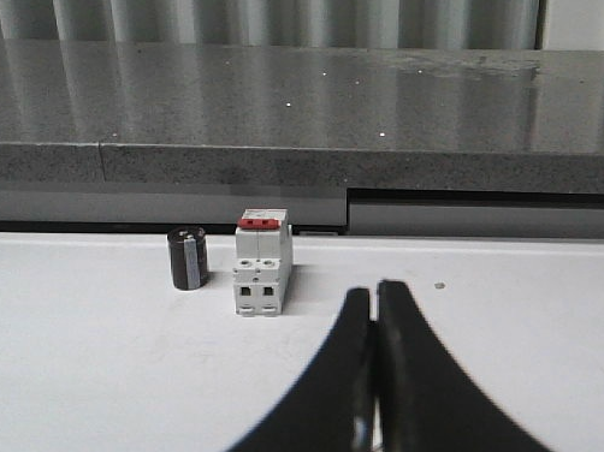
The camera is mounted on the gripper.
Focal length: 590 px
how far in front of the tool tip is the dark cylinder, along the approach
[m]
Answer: 0.326 metres
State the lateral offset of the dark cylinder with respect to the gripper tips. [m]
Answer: Left: 0.155 metres
